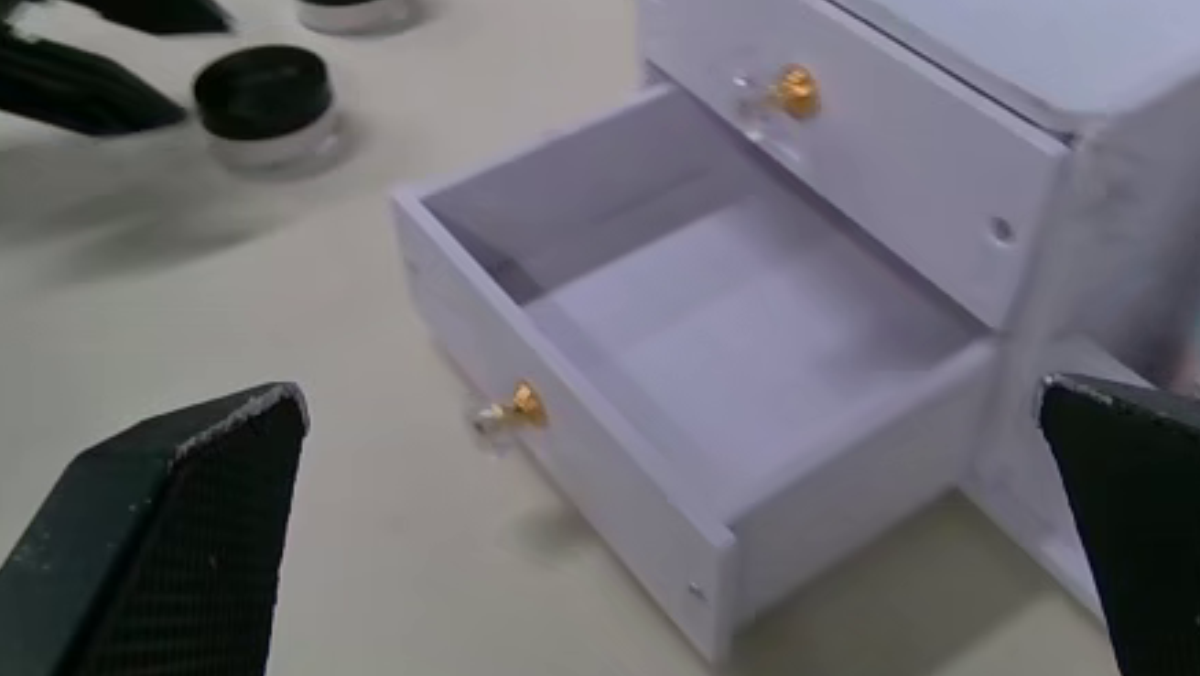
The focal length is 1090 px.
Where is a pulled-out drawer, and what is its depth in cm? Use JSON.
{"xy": [729, 375], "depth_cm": 32.3}
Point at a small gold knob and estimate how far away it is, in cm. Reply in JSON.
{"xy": [794, 92], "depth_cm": 27.8}
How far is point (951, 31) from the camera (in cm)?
23.9
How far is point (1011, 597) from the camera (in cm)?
27.7
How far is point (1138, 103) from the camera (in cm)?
21.2
